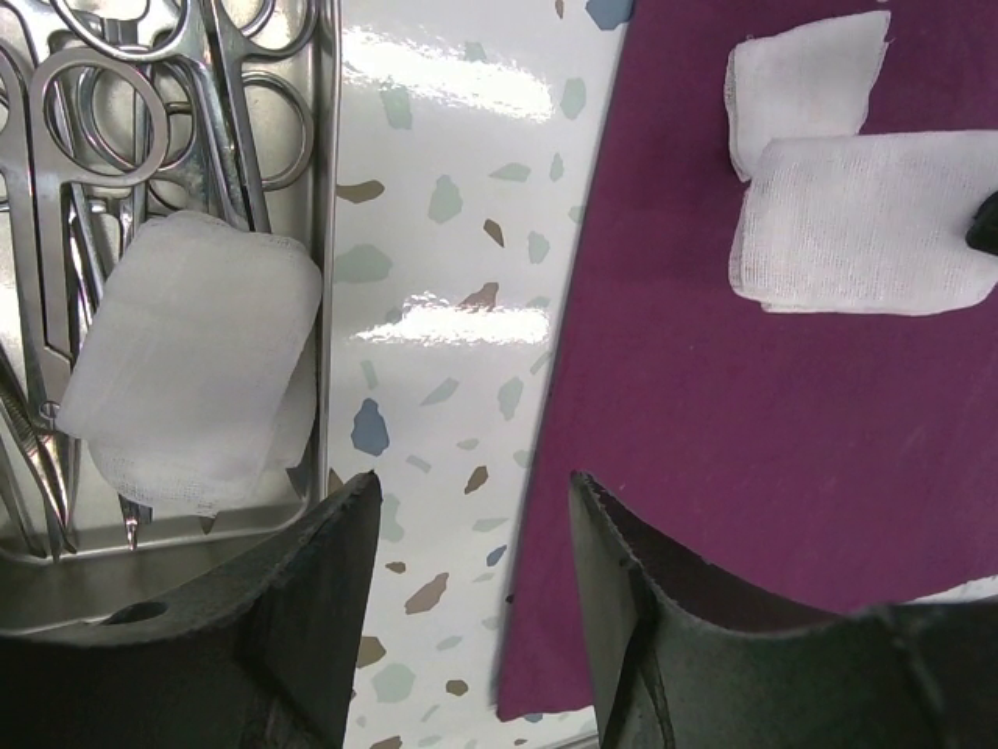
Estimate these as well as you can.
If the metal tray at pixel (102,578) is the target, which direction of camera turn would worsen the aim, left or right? Right
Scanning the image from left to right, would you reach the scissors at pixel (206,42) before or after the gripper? Before
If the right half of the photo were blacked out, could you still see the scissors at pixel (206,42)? Yes
